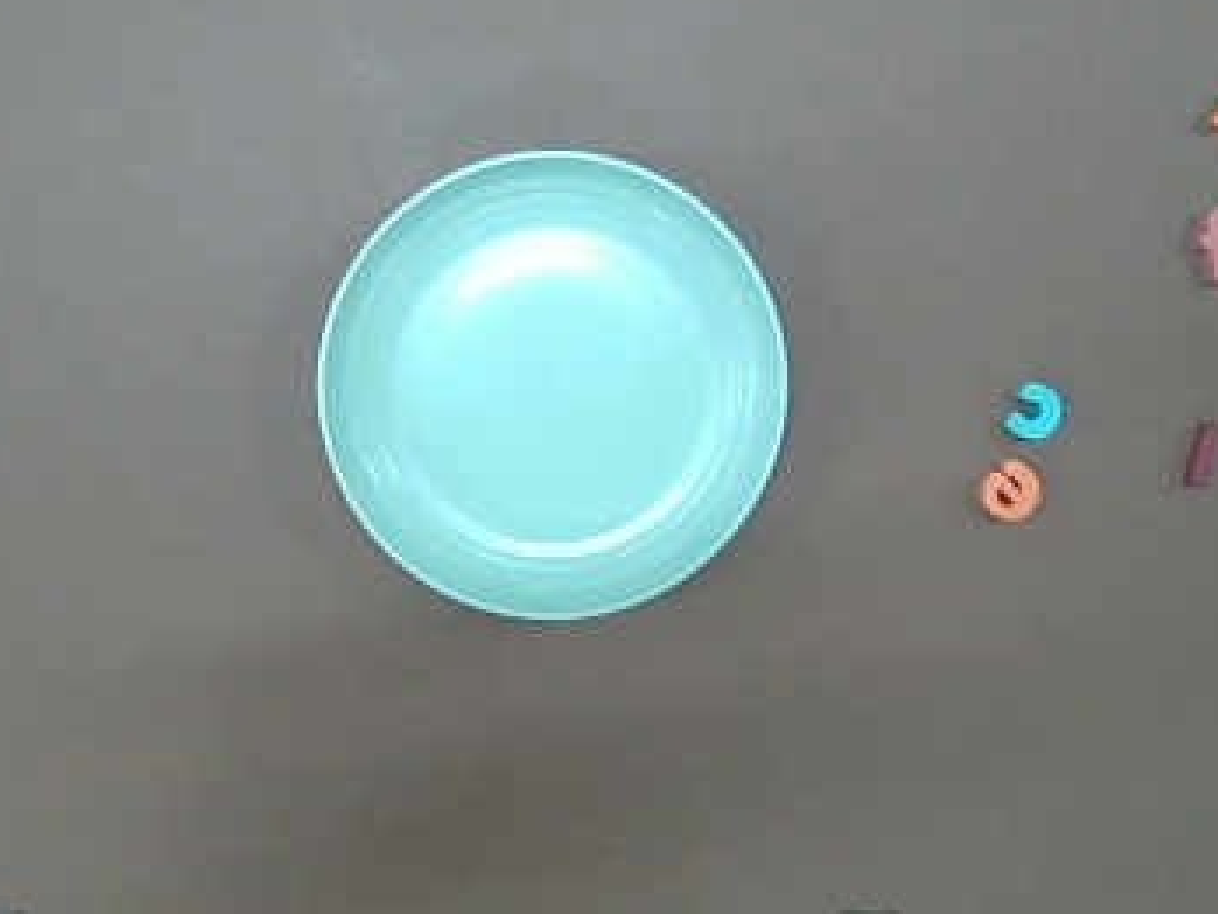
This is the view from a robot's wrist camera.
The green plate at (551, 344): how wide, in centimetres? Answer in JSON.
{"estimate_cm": 20}
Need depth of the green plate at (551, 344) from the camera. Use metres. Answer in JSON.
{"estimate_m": 0.59}
